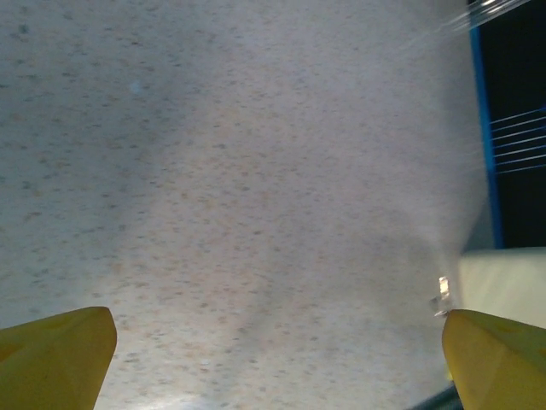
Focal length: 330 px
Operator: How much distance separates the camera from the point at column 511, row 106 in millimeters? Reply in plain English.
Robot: Close to 676mm.
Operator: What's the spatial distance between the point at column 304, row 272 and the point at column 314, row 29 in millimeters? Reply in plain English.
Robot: They're about 255mm apart.
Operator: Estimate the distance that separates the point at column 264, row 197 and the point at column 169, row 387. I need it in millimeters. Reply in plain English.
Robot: approx 153mm
